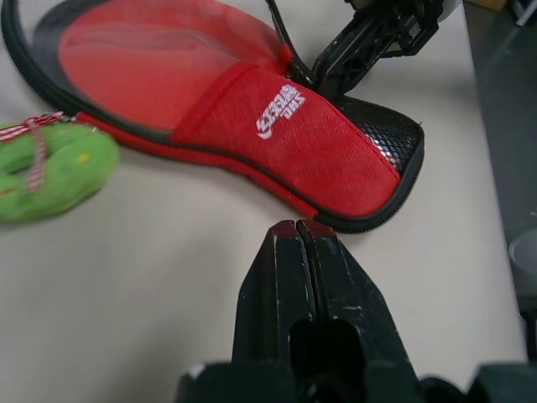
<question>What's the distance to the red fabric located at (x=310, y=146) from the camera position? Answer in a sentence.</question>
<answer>The distance from the camera to the red fabric located at (x=310, y=146) is 7.0 inches.</answer>
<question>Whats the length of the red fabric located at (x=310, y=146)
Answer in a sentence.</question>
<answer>Based on the photo, the length of the red fabric located at (x=310, y=146) is estimated at 4.7 inches.</answer>
